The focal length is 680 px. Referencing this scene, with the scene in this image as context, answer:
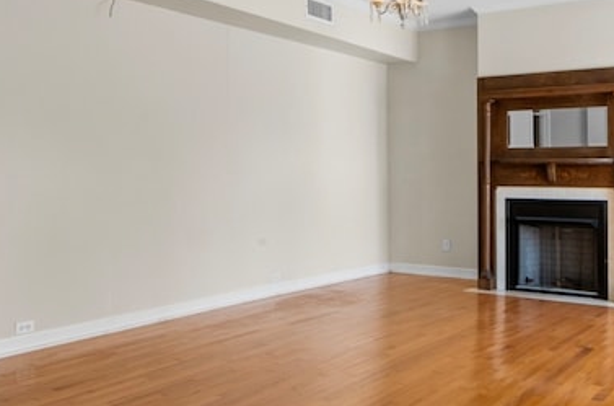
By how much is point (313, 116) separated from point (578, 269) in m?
3.15

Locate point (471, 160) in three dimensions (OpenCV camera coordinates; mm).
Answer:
(1868, -481, 7583)

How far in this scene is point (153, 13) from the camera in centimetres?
569

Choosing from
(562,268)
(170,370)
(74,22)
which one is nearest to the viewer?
(170,370)

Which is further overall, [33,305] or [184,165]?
[184,165]

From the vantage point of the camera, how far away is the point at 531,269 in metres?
6.78

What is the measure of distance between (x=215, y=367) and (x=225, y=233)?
2155 millimetres

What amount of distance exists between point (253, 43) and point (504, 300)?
3.41 meters

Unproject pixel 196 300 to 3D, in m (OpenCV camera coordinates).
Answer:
(-0.95, 0.85, 6.04)

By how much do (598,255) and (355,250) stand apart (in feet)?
8.99

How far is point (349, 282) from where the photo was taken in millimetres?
7534

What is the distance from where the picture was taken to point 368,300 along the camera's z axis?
21.1ft

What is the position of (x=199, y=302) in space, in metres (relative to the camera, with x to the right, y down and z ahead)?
(-0.92, 0.87, 6.07)

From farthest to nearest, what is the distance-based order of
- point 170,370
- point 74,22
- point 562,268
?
point 562,268 > point 74,22 > point 170,370

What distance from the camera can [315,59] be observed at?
7.27 metres

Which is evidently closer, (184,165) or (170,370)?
(170,370)

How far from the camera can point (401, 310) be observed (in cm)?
592

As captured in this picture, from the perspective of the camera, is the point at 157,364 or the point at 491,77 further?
the point at 491,77

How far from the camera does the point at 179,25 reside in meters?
5.89

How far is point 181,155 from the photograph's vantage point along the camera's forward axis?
592cm

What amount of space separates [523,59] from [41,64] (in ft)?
14.4

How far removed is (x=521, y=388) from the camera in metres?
3.65

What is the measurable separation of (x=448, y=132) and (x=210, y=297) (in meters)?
3.38
